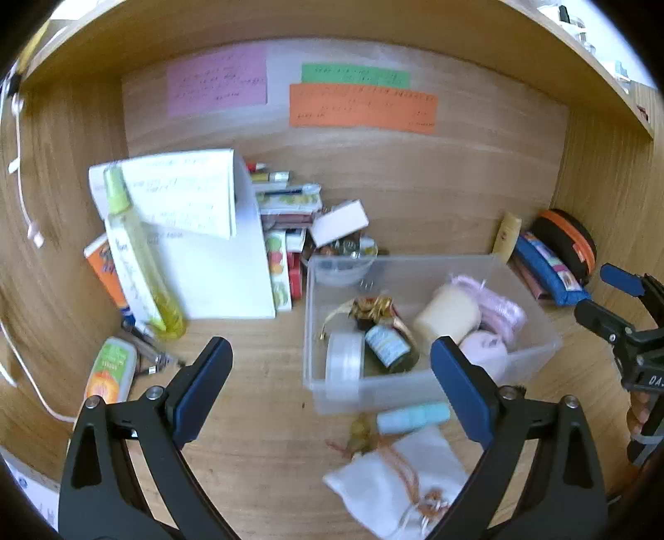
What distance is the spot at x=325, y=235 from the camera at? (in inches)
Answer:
12.5
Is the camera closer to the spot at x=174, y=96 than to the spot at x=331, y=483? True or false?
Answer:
False
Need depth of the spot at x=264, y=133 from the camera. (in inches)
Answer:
11.8
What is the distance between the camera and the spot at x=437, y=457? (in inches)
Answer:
5.9
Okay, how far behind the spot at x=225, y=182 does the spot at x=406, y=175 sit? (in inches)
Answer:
7.3
